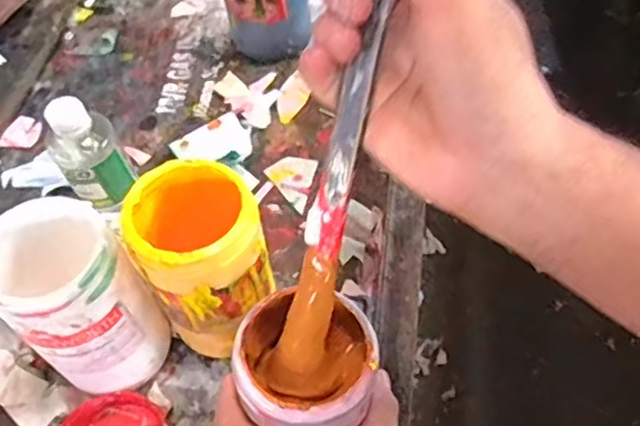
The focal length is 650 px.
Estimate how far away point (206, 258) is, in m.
0.485
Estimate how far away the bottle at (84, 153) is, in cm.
61.7
